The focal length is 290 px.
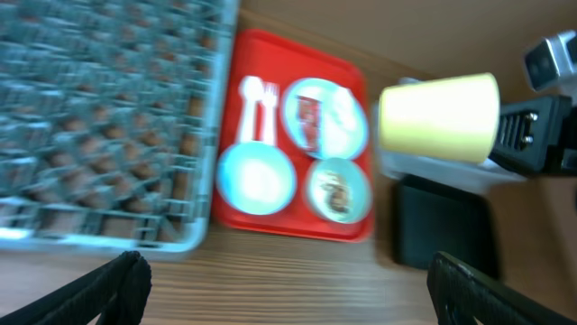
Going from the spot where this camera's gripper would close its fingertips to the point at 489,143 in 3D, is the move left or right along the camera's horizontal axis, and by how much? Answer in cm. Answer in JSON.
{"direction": "right", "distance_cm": 15.4}

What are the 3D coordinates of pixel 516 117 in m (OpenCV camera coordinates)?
(0.205, -0.041, 0.262)

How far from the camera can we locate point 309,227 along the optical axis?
1.665 ft

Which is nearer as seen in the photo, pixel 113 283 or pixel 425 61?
pixel 113 283

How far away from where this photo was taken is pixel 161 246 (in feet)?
1.062

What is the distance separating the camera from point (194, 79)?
0.500m

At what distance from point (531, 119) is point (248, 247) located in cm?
38.4

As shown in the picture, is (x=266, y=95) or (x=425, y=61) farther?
(x=425, y=61)

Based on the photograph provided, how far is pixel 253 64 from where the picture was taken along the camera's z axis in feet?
1.891

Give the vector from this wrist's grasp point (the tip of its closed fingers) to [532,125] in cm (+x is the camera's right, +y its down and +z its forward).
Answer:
(21.1, -6.6, 15.5)

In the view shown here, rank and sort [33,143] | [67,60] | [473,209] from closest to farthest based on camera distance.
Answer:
[33,143]
[67,60]
[473,209]

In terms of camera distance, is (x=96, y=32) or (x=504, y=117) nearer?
(x=504, y=117)

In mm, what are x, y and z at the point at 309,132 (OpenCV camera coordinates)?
(39, -58, 553)

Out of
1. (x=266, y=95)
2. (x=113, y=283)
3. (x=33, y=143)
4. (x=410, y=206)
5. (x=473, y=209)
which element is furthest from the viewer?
(x=473, y=209)

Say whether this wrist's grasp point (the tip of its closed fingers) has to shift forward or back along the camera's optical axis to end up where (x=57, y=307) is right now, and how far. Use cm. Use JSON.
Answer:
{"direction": "back", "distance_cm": 3.5}

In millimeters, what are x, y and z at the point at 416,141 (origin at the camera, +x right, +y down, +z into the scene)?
(106, -18, 243)

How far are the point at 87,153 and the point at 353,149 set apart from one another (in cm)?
45.3

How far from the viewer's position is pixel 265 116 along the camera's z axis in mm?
541

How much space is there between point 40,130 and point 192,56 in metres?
0.251

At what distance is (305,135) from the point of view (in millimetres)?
547

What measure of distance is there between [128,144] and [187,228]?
0.154 meters

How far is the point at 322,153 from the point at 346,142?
68 millimetres

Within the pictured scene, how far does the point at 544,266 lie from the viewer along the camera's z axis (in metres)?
0.712

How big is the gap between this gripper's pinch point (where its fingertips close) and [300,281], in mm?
410

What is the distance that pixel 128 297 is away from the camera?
0.084 meters

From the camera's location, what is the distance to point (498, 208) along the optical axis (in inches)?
28.41

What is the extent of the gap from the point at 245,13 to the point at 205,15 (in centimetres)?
10.2
